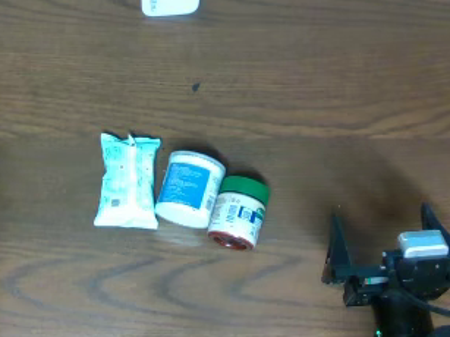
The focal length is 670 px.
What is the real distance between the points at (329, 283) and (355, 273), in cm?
4.3
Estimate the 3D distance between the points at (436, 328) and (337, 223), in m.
0.17
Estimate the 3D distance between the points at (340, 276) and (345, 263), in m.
0.02
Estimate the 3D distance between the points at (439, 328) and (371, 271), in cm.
10.5
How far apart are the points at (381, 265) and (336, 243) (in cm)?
5.2
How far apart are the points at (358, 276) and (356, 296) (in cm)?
3.0
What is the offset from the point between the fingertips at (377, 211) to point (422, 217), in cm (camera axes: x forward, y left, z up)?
-0.7, -4.9, -0.6
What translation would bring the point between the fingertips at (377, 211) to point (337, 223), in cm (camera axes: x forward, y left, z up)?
-1.5, 5.0, -1.2
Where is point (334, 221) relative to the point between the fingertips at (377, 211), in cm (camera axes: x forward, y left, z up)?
-1.2, 5.2, -1.1
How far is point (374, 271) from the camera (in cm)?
70.0
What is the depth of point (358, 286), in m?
0.70
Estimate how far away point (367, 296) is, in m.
0.72
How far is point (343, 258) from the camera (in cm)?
71.1
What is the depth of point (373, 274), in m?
0.70
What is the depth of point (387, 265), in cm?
70.1
